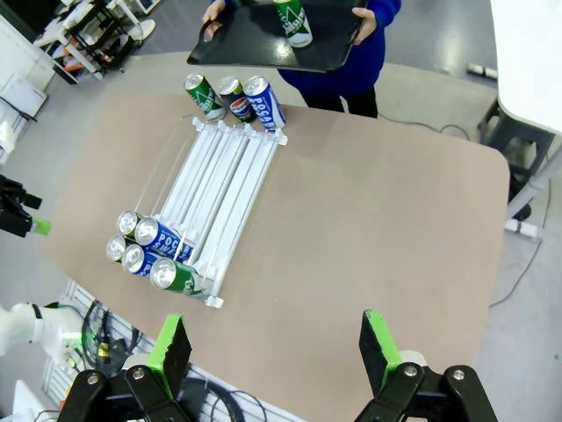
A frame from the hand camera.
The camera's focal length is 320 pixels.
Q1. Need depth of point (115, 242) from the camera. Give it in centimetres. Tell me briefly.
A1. In this image, the depth of point (115, 242) is roughly 56.4 centimetres.

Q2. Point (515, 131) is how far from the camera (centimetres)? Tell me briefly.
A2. Point (515, 131) appears at a camera distance of 105.9 centimetres.

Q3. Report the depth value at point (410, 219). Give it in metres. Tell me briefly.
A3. The z-distance from the camera to point (410, 219) is 0.548 metres.

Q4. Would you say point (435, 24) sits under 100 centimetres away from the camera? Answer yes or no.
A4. no

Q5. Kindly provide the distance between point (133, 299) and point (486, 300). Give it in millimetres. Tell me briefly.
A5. Point (133, 299) and point (486, 300) are 720 millimetres apart.

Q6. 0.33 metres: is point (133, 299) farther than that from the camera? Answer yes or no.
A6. yes

